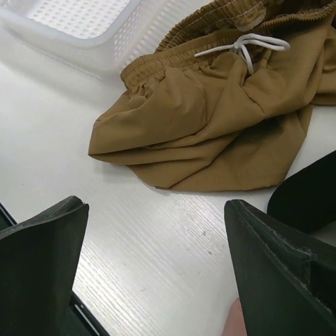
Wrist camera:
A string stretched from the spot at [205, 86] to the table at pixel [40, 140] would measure 24.0 cm.
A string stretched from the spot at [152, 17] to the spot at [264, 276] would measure 43.0 cm.
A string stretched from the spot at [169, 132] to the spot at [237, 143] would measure 9.8 cm.
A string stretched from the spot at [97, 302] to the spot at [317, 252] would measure 32.4 cm.
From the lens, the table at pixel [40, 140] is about 42.2 cm away.
